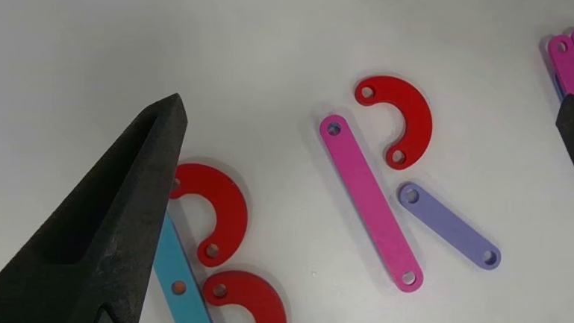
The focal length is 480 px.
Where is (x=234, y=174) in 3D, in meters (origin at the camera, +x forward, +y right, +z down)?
(0.338, -0.035, 0.009)

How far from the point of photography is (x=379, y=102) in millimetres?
340

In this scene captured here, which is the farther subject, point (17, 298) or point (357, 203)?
point (357, 203)

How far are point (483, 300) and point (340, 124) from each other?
0.162 meters

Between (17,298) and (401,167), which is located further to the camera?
(401,167)

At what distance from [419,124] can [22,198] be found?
0.272 metres

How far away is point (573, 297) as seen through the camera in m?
0.337

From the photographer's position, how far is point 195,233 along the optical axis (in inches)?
13.15

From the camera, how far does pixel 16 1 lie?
343 millimetres

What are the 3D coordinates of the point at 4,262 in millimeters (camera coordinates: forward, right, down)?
(334, -181, 65)

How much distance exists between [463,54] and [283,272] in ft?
0.673

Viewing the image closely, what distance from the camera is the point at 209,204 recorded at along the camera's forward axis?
336mm

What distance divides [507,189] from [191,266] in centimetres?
22.9

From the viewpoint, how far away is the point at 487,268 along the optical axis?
1.098 feet

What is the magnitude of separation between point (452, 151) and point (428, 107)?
0.037 m

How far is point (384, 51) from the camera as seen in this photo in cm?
34.4

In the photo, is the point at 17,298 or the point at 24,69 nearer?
the point at 17,298

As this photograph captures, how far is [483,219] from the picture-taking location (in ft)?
1.111

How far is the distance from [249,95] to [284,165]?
0.181 feet

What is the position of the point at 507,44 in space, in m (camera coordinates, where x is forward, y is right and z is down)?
(0.345, 0.168, -0.089)

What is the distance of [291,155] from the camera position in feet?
1.113
